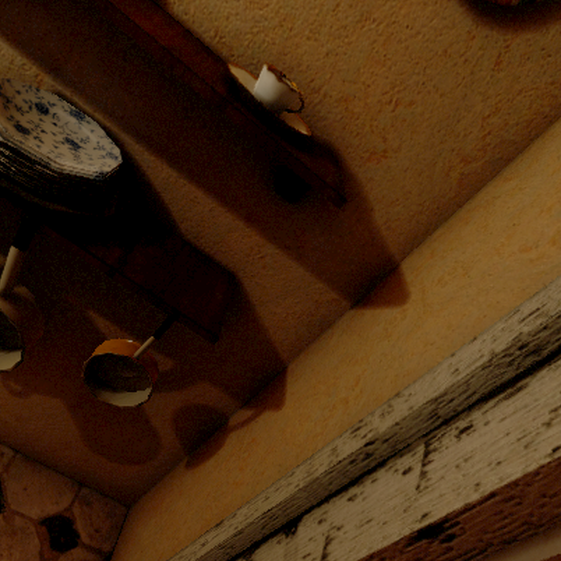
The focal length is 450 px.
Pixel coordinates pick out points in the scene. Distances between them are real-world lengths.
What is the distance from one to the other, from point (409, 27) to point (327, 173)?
0.34m

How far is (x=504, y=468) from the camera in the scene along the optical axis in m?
0.57

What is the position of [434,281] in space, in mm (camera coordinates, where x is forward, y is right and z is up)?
(973, 325, -5)

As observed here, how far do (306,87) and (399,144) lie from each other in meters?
0.24

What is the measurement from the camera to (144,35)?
26.9 inches

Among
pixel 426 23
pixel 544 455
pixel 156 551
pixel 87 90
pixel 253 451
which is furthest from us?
pixel 156 551

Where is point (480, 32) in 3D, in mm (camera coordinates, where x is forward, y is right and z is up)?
(912, 379, 469)

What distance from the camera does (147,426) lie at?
1492 millimetres

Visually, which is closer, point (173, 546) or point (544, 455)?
point (544, 455)

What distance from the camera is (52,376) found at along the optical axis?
55.3 inches

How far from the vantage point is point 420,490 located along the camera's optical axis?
2.14 ft

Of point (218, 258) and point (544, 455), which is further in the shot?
point (218, 258)

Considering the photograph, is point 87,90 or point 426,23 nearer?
point 426,23

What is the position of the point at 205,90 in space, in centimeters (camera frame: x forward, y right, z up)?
(71, -12, 29)

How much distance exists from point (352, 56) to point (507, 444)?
76cm

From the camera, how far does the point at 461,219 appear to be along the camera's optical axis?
1.04 metres

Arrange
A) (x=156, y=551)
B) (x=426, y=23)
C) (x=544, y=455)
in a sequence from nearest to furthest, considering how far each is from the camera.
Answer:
(x=544, y=455)
(x=426, y=23)
(x=156, y=551)

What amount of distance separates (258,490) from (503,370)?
64 cm

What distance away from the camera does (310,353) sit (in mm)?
1246

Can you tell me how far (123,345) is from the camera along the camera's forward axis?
3.48ft

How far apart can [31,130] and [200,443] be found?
110 centimetres

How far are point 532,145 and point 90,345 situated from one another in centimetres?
126

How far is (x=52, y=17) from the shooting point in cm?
93
